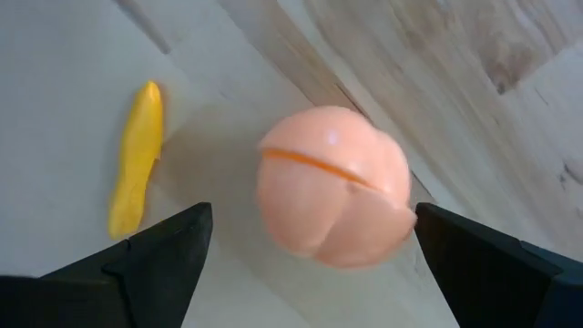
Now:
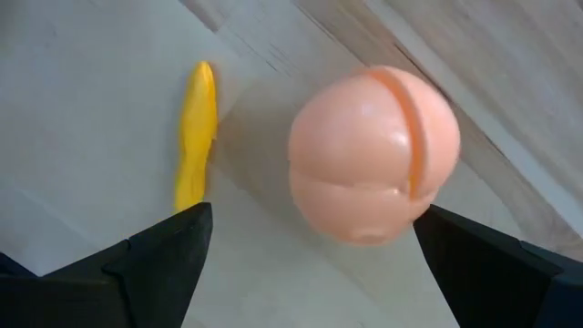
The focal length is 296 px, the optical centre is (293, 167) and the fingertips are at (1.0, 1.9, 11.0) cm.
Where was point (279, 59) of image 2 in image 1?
[229, 87]
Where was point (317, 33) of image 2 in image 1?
[268, 67]
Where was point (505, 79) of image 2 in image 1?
[430, 126]
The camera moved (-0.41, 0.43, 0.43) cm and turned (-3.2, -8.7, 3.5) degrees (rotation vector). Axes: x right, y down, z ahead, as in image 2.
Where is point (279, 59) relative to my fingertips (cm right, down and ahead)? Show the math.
Same point in image 1: (229, 87)
Lens distortion: small
With the camera's turn undone = (229, 87) rotated by (3.2, 8.7, -3.5) degrees = (269, 74)
Disparity in y = 74 - 59 = 15 px
Pixels from centre = 74 - 167 = -93 px
Depth = (focal length × move down - pixels from centre × move ahead) / disparity = (296 × 0.43 - (-93) × 0.43) / 15 = (127.28 - (-39.99)) / 15 = 167.27 / 15 = 11.2 cm
Right of the camera = (x - centre x) × depth / focal length = (279 - 293) × 11.2 / 296 = -0.5 cm
Down from the camera = (y - centre y) × depth / focal length = (59 - 167) × 11.2 / 296 = -4.1 cm
Offset = (right, down, depth) - fingertips = (-0.5, -4.1, 11.2) - (1.0, 1.9, 11.0) = (-1.5, -6.0, 0.2) cm
Would closing now pinch that exact spot? no
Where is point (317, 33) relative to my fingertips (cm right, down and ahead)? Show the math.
Same point in image 1: (268, 67)
Lens distortion: small
With the camera's turn undone = (268, 67) rotated by (3.2, 8.7, -3.5) degrees = (306, 49)
Disparity in y = 49 - 33 = 16 px
Pixels from centre = 49 - 167 = -118 px
Depth = (focal length × move down - pixels from centre × move ahead) / disparity = (296 × 0.43 - (-118) × 0.43) / 16 = (127.28 - (-50.74)) / 16 = 178.02 / 16 = 11.1 cm
Right of the camera = (x - centre x) × depth / focal length = (317 - 293) × 11.1 / 296 = 0.9 cm
Down from the camera = (y - centre y) × depth / focal length = (33 - 167) × 11.1 / 296 = -5.0 cm
Offset = (right, down, depth) - fingertips = (0.9, -5.0, 11.1) - (1.0, 1.9, 11.0) = (-0.1, -6.9, 0.1) cm
Would closing now pinch that exact spot? no
